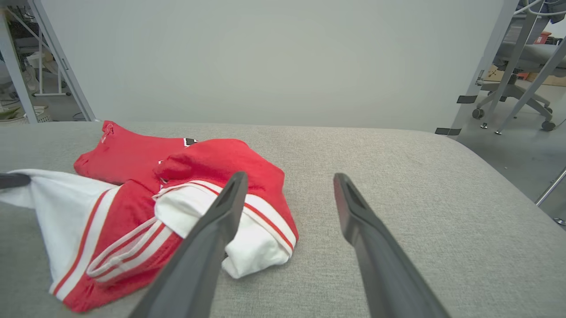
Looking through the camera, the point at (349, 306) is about 167 millimeters away.
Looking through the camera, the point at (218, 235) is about 74 millimeters away.
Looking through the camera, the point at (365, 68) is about 544 millimeters away.
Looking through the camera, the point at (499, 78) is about 1381 millimeters away.
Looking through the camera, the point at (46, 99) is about 1814 millimeters away.
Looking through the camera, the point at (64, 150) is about 347 millimeters away.
